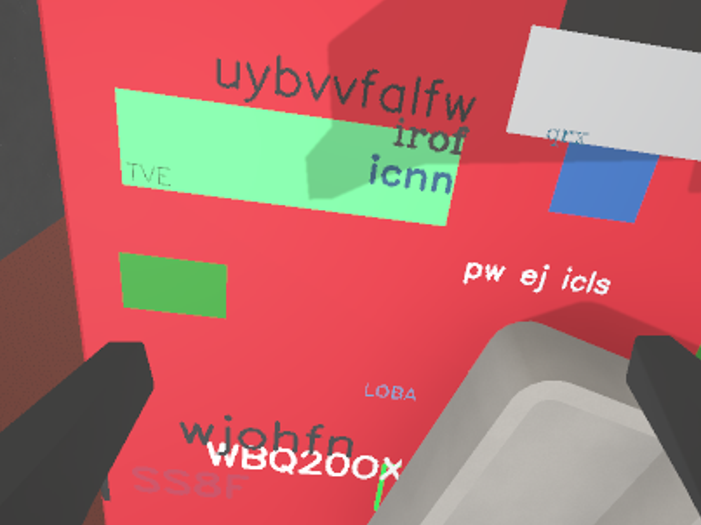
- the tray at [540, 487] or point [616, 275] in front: point [616, 275]
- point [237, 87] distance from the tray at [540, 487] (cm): 17.6
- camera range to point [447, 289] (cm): 16.1
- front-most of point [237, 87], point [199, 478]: point [237, 87]
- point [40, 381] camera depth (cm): 103.1
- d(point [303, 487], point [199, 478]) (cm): 3.9
